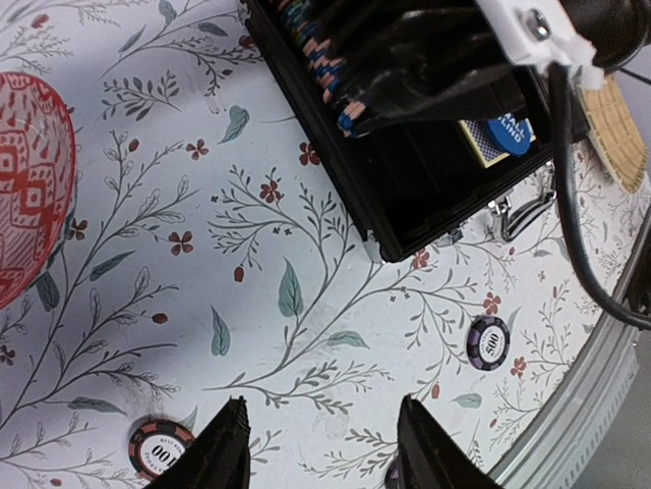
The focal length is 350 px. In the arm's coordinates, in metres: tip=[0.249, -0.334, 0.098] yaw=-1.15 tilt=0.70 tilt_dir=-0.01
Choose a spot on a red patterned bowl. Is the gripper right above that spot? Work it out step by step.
Red patterned bowl: pixel (51, 138)
Going straight down, the gripper lands at: (267, 363)
Offset right in the image: about -0.106 m
Offset up in the image: about 0.096 m
Image right, in the arm's axes = (cos(yaw), sin(yaw)) = (cos(-1.15), sin(-1.15)) = (0.408, -0.913)
Image up, in the arm's axes = (-sin(yaw), cos(yaw)) = (0.913, 0.408)
Move = offset right * image right + offset up * image up = -0.106 * (0.408, -0.913) + 0.096 * (0.913, 0.408) = (0.044, 0.136) m
Target = tip + move = (0.249, -0.334) + (0.044, 0.136) = (0.293, -0.198) m
Distance to move = sqrt(0.044^2 + 0.136^2) = 0.143 m
Lined up (within 0.02 m)? 0.143 >= 0.02, so no
